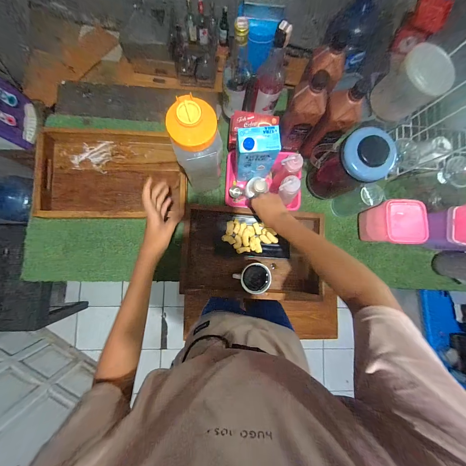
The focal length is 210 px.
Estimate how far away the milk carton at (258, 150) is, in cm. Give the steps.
Opposite edges: (260, 126), (260, 177)
Physical size ≈ 13.1 cm
Apparent size = 177 − 126 = 51 px
Distance = focal length × physical size / apparent size = 210 × 13.1 / 51 = 53.9 cm
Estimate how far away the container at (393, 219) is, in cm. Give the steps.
Opposite edges: (357, 221), (428, 221)
Physical size ≈ 20.3 cm
Apparent size = 428 − 357 = 71 px
Distance = focal length × physical size / apparent size = 210 × 20.3 / 71 = 60.0 cm
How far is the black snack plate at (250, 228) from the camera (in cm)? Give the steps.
Opposite edges: (213, 241), (289, 244)
Physical size ≈ 22.5 cm
Apparent size = √((289 − 213)² + (244 − 241)²) = 76 px
Distance = focal length × physical size / apparent size = 210 × 22.5 / 76 = 62.2 cm
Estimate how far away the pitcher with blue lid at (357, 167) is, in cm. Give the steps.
Opposite edges: (306, 180), (396, 145)
Physical size ≈ 25.2 cm
Apparent size = √((396 − 306)² + (180 − 145)²) = 97 px
Distance = focal length × physical size / apparent size = 210 × 25.2 / 97 = 54.6 cm
